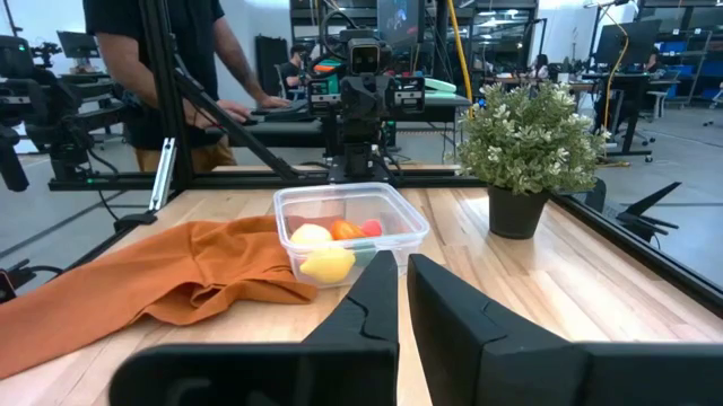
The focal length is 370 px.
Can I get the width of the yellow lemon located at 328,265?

roughly 2.1 inches

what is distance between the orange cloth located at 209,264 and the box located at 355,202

roughly 8.4 inches

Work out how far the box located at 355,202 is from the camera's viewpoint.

roughly 21.2 inches

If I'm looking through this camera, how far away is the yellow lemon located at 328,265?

roughly 15.4 inches

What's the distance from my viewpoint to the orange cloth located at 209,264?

roughly 17.3 inches

